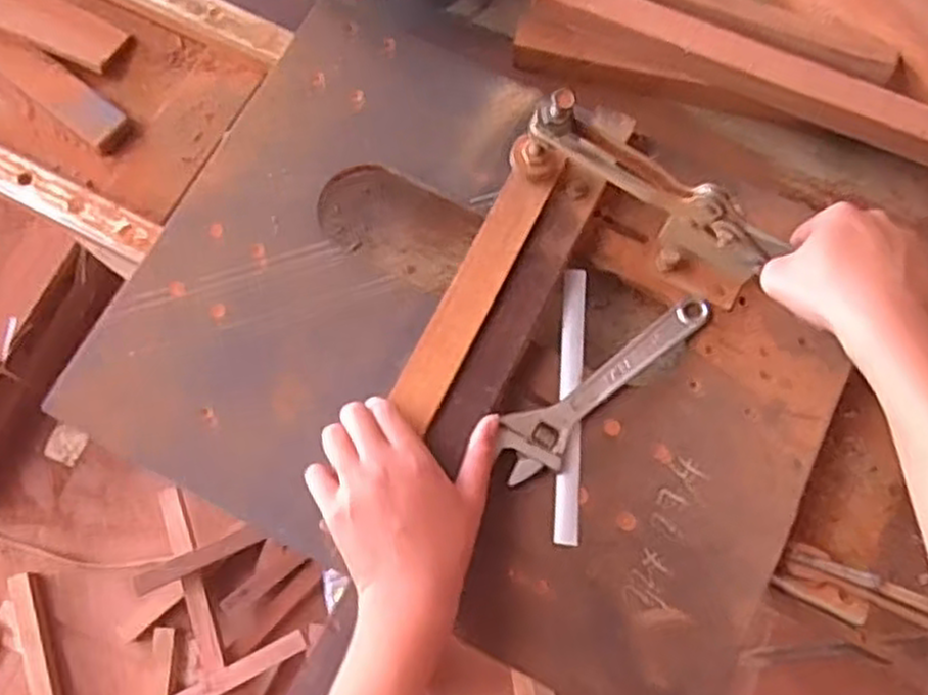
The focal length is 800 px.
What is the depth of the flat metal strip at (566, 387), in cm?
56.7
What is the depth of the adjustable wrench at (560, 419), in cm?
55.8
